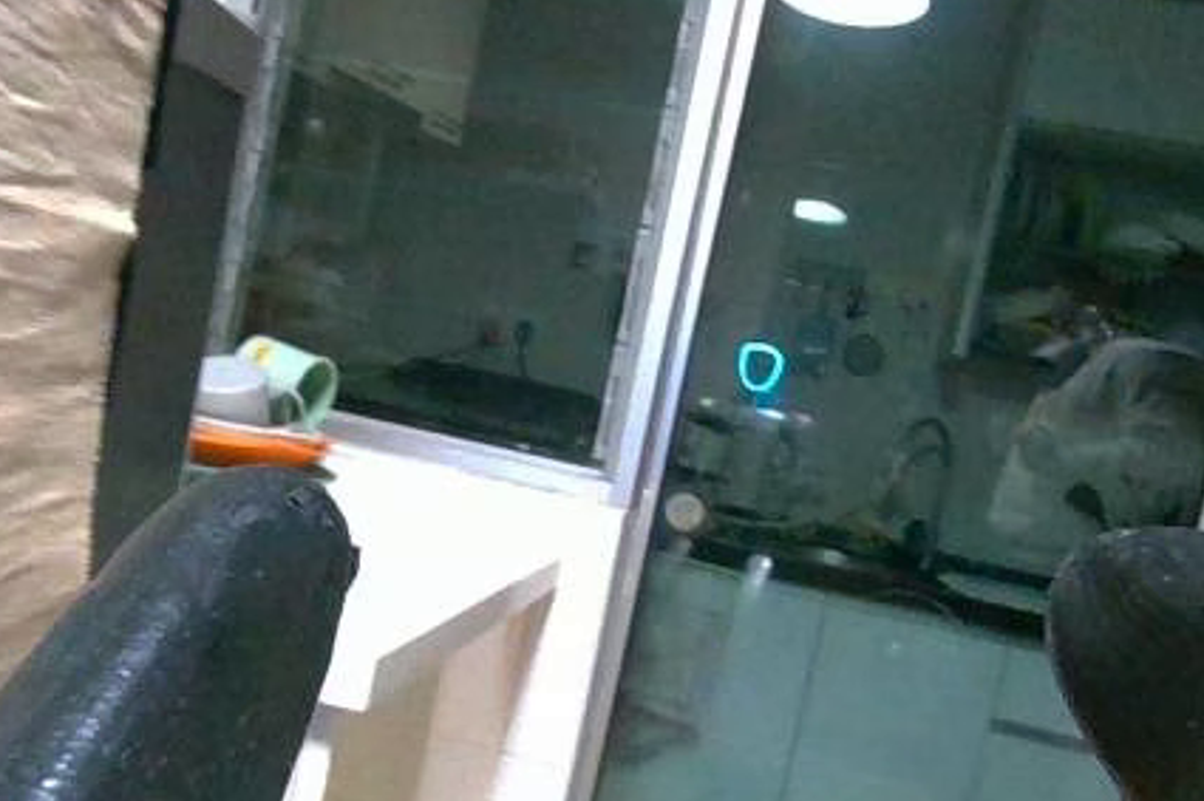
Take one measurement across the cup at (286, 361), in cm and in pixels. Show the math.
Real size: about 9.6 cm
Edges: (261, 333), (329, 409)
Size in the image = sqrt((329 - 261)^2 + (409 - 333)^2) = 102 px
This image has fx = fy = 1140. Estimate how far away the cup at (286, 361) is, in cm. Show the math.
Depth = focal length * real size / size in the image = 1140 * 9.6 / 102 = 107.3 cm
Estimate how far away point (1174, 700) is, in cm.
8.0
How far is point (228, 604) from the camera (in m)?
0.075
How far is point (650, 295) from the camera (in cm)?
117.4
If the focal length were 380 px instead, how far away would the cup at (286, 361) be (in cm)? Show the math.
Depth = focal length * real size / size in the image = 380 * 9.6 / 102 = 35.8 cm
